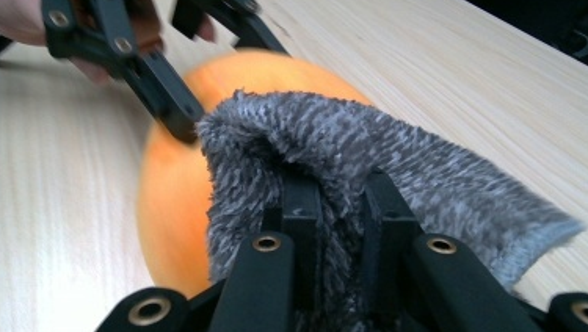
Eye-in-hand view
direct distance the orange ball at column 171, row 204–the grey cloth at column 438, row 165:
89 mm
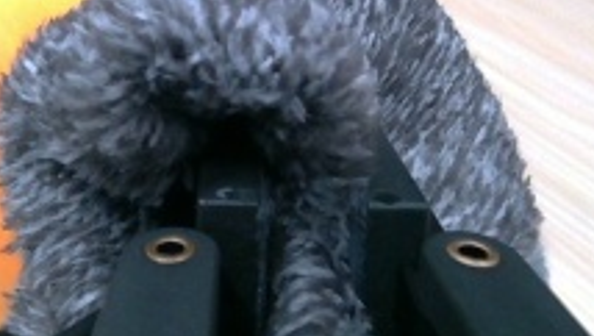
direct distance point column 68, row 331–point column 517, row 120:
287 mm
